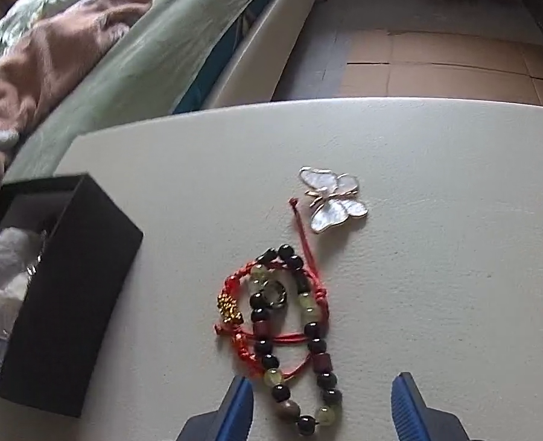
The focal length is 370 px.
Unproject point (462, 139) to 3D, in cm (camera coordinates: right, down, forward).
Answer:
(10.5, -5.0, 18.8)

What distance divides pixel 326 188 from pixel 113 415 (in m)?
0.158

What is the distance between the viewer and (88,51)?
423mm

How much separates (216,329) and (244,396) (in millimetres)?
69

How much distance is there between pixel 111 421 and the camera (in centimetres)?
15.5

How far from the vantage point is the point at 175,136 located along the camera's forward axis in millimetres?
265

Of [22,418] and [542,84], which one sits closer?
[22,418]

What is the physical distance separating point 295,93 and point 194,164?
0.838 metres

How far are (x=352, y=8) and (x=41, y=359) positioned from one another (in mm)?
1512

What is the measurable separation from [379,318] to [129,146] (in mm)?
229

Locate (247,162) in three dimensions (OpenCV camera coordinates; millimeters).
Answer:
(-15, -35, 224)

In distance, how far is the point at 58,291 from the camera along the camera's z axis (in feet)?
0.515

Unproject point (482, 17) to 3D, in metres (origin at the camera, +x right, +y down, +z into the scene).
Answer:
(0.731, -0.806, 1.072)

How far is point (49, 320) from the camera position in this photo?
150mm

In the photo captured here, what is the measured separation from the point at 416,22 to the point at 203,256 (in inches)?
51.05

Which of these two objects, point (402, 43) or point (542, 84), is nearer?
point (542, 84)

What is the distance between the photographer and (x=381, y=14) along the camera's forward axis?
119.7 centimetres

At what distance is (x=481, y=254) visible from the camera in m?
0.147

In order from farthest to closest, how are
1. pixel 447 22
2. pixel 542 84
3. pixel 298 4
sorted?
pixel 447 22 > pixel 298 4 > pixel 542 84

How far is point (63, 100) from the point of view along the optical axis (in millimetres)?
407

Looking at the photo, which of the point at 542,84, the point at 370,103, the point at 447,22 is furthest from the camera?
the point at 447,22

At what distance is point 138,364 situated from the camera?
16.9cm
